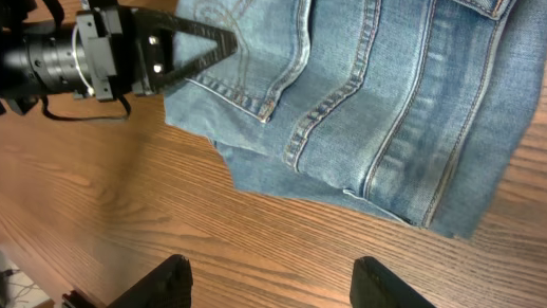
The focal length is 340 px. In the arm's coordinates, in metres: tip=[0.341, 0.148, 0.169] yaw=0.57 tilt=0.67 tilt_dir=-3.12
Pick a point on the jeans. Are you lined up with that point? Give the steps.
Jeans: at (399, 75)
Where the gripper would land, going straight down: (409, 178)
Offset right in the picture ≈ -0.010 m
Offset up in the picture ≈ 0.070 m
Picture right, in the arm's axes = (cos(yaw), sin(yaw)) = (cos(0.57), sin(0.57)) = (0.842, 0.540)
Picture up, in the arm's axes = (-sin(yaw), cos(yaw)) = (-0.540, 0.842)
Move = offset right × picture right + offset up × picture up = -0.010 × (0.842, 0.540) + 0.070 × (-0.540, 0.842) = (-0.046, 0.054) m
Target = tip + move = (0.341, 0.148) + (-0.046, 0.054) = (0.295, 0.202) m
Length of the move = √((-0.046)² + 0.054²) = 0.071 m
Lined up (within 0.02 m)? 0.071 ≥ 0.02, so no
